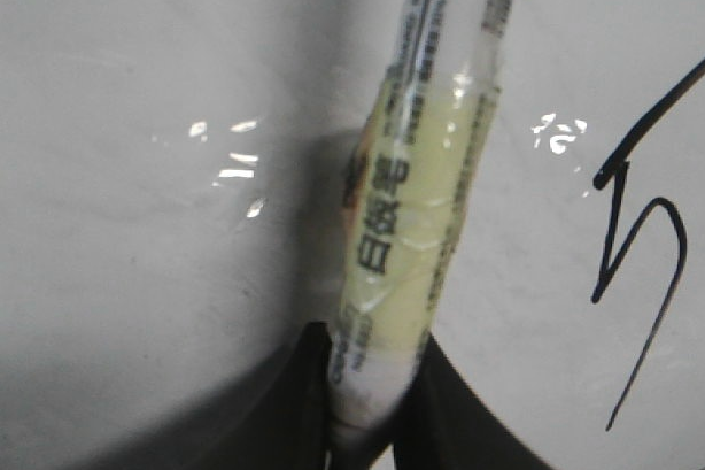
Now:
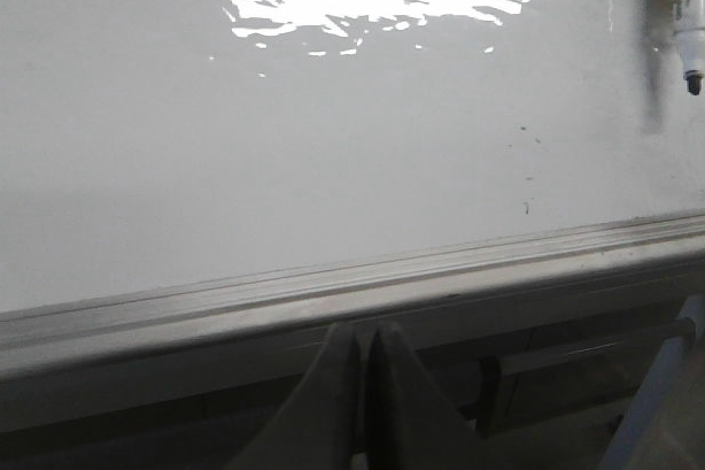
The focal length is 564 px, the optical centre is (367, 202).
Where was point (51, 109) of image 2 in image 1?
out of view
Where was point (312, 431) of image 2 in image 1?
on the gripper
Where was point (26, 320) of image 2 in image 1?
out of view
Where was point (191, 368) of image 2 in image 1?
out of view
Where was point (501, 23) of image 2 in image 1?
out of view
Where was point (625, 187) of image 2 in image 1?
out of view
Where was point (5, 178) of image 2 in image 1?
out of view
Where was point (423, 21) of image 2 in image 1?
out of view
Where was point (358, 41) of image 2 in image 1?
out of view
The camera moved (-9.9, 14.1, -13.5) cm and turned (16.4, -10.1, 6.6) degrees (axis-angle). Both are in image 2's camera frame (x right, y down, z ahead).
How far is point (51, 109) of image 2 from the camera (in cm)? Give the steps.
In image 1: out of view, so can't triangulate
Depth ≈ 18.1 cm
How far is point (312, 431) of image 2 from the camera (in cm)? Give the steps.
In image 1: it moves with the camera, so can't triangulate
Depth ≈ 7.4 cm
